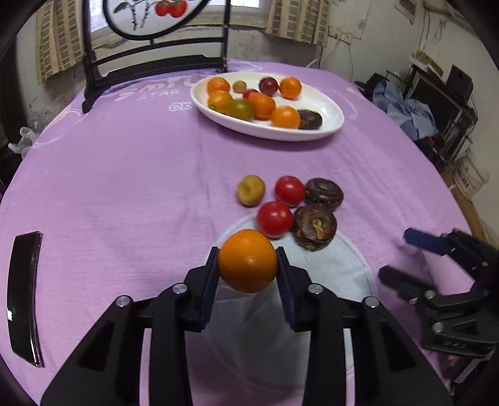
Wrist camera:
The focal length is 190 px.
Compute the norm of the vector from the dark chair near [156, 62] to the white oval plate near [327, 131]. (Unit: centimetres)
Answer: My estimate is 41.5 centimetres.
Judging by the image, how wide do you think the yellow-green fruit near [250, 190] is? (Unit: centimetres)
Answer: About 2.5 centimetres, judging by the image.
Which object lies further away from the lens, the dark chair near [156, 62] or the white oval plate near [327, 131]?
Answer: The dark chair, by depth.
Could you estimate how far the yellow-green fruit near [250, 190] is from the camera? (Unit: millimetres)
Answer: It's roughly 163 millimetres from the lens.
